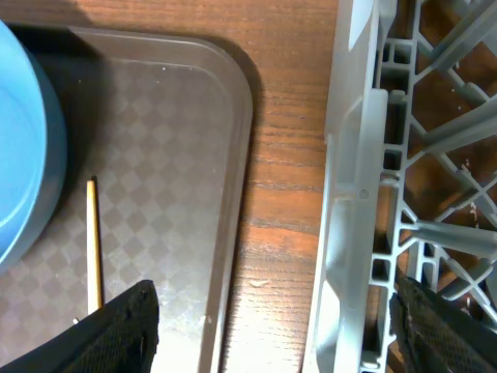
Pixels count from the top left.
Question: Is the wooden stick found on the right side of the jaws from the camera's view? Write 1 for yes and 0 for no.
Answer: 0

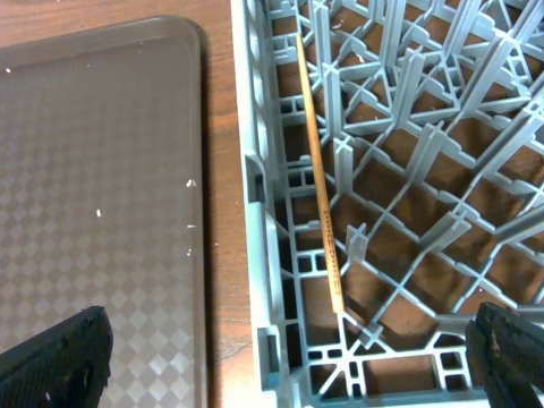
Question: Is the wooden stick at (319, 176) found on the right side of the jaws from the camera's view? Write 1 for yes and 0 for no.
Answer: 1

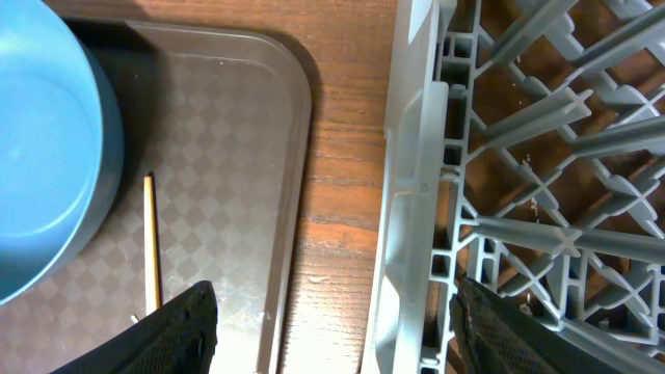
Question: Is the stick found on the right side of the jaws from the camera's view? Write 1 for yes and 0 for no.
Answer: 0

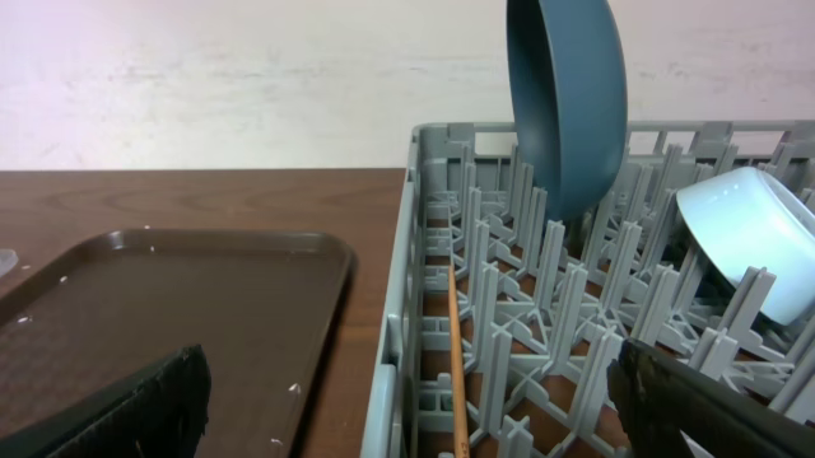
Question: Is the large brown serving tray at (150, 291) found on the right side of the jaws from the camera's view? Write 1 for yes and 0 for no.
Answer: 0

